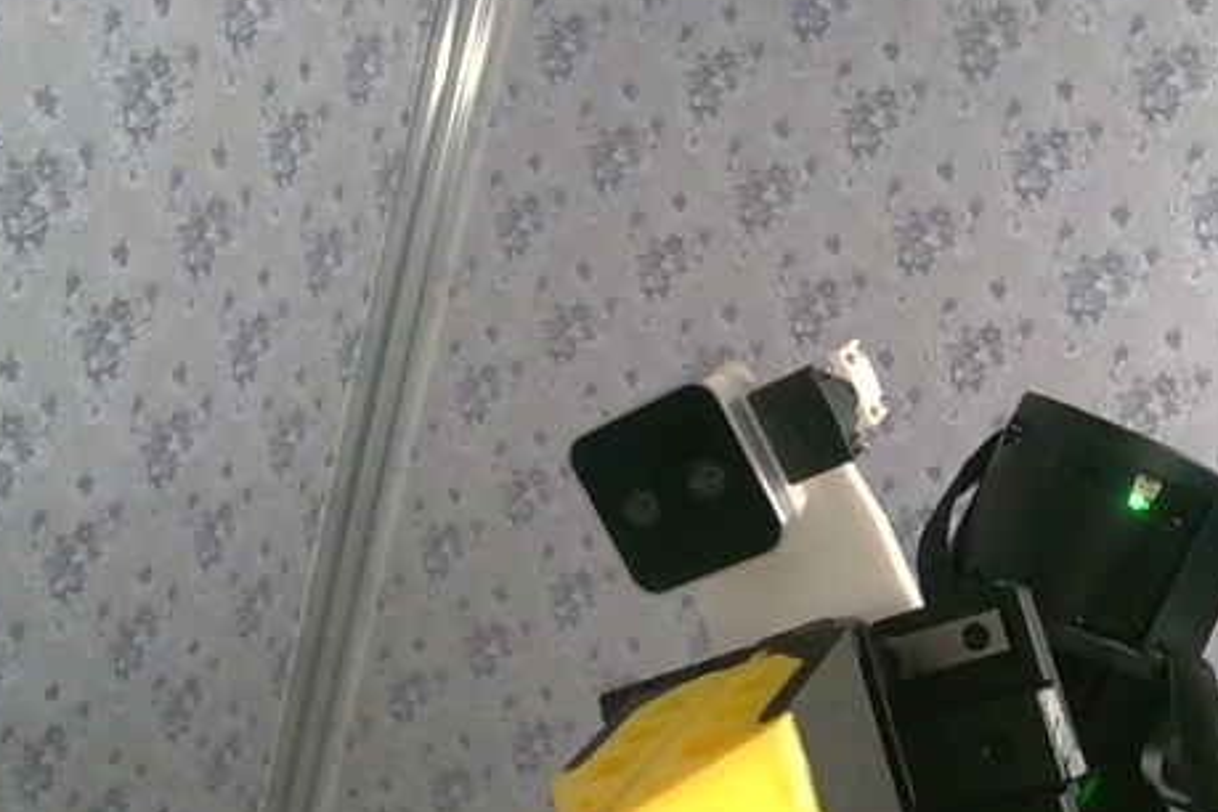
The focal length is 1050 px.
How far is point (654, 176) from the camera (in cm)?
74.6
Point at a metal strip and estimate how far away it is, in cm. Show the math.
Pixel: (314, 696)
Endpoints: (346, 417), (415, 432)
Size in pixels = sqrt((415 - 346)^2 + (432 - 417)^2) = 71 px
True size: about 5.4 cm
Depth = focal length * true size / size in pixels = 1050 * 5.4 / 71 = 79.9 cm
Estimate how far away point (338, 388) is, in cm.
78.3
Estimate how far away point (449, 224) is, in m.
0.78
